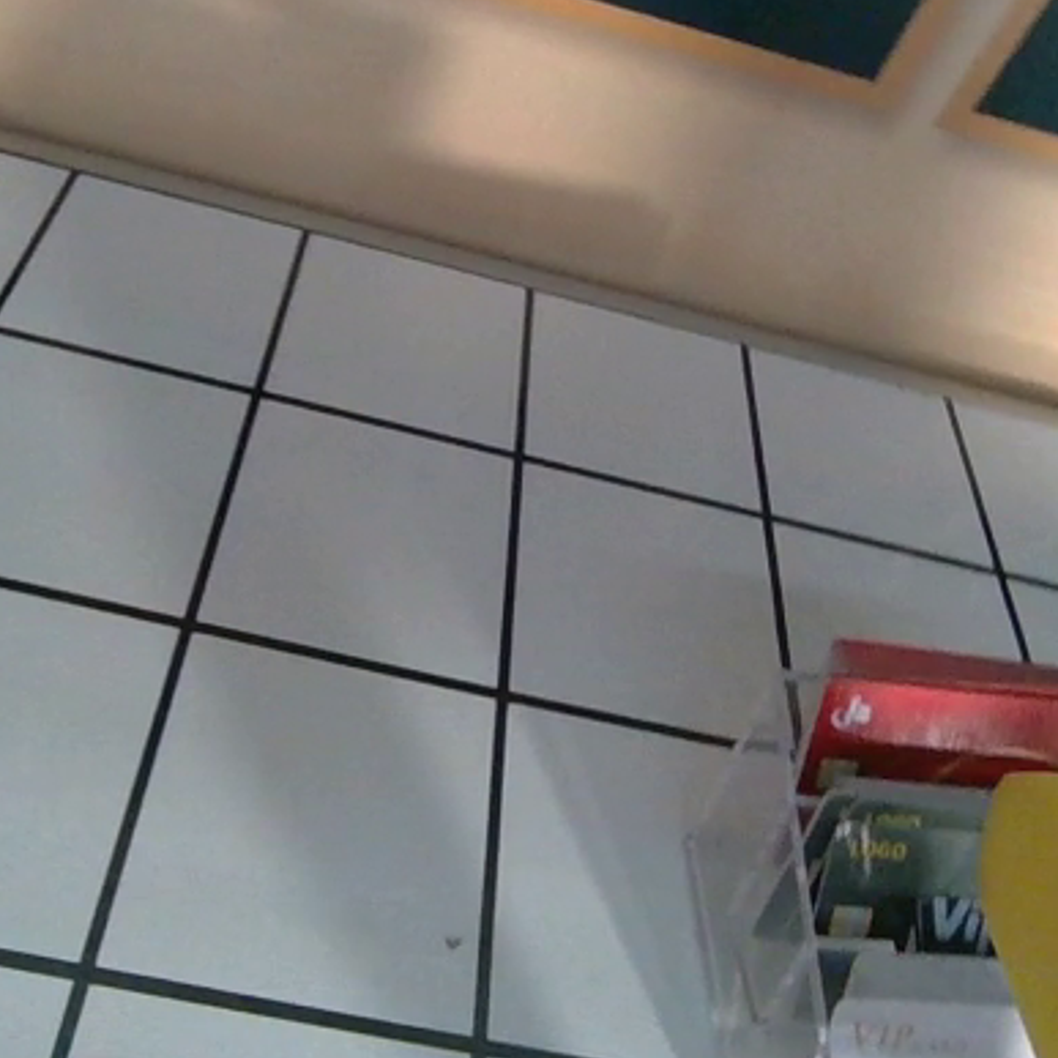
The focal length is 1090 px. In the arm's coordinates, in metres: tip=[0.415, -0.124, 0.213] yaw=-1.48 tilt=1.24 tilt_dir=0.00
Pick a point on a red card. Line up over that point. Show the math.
Red card: pixel (955, 714)
Where the gripper would land: below the image
Gap right in the image ≈ 0.174 m
Gap up in the image ≈ 0.102 m
Image right, in the arm's axes = (cos(yaw), sin(yaw)) = (cos(-1.48), sin(-1.48)) = (0.091, -0.996)
Image up, in the arm's axes = (-sin(yaw), cos(yaw)) = (0.996, 0.091)
Move = gap right · image right + gap up · image up = 0.174 · (0.091, -0.996) + 0.102 · (0.996, 0.091) = (0.117, -0.164) m
Target = tip + move = (0.415, -0.124) + (0.117, -0.164) = (0.532, -0.288) m
Length of the move = √(0.117² + (-0.164)²) = 0.201 m
Lined up to begin with (within 0.02 m)? 0.201 ≥ 0.02, so no
